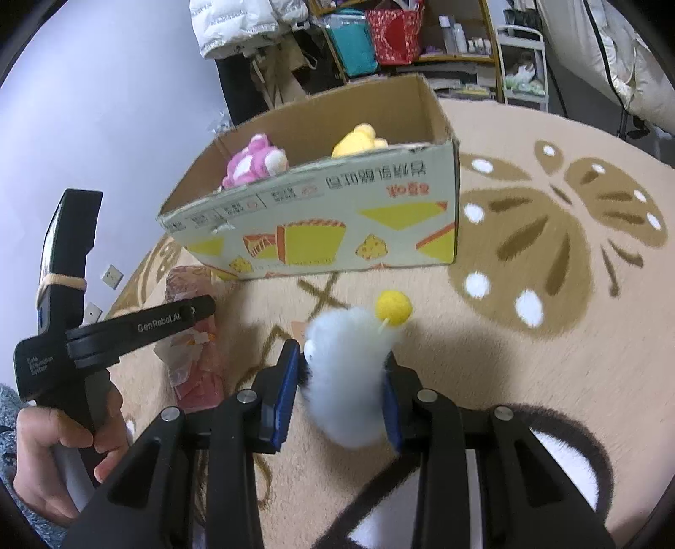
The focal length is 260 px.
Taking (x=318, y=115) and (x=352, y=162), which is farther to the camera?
(x=318, y=115)

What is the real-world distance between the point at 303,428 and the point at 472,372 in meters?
0.121

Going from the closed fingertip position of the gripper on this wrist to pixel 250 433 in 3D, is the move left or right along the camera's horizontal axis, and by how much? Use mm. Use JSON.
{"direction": "left", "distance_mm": 26}

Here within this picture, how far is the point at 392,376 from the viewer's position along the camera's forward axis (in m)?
0.087

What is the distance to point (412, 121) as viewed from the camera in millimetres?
219

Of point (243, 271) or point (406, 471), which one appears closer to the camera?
point (406, 471)

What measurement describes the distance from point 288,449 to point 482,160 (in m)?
0.348

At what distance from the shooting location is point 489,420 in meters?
0.062

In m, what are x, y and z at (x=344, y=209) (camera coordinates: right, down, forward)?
(0.005, -0.044, 0.159)

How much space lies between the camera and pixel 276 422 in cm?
6.7

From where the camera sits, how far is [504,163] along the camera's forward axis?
9.34 inches

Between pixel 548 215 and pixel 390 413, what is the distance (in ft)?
0.778

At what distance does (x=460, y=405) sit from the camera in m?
0.138

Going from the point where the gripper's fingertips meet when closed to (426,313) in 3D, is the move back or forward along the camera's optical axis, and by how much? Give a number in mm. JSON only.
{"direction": "forward", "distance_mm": 53}

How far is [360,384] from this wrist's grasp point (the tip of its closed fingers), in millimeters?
39

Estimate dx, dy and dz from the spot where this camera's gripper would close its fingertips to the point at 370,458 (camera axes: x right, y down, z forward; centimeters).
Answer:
(2.0, 7.8, 0.8)

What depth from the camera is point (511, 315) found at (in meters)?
0.155

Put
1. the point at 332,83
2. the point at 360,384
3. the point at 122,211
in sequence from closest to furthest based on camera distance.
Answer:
the point at 360,384 < the point at 122,211 < the point at 332,83

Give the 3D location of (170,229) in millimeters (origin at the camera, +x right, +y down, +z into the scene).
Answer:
(-150, -46, 197)

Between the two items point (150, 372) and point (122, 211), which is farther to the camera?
point (122, 211)

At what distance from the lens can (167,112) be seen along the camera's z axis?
828 millimetres

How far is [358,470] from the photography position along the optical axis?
0.442 feet

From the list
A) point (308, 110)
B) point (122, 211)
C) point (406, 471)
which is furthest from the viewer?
point (122, 211)

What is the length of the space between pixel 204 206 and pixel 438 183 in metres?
0.157

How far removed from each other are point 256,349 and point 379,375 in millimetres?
150

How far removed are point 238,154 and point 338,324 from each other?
258 millimetres

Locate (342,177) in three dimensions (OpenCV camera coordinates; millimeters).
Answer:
(3, -57, 137)
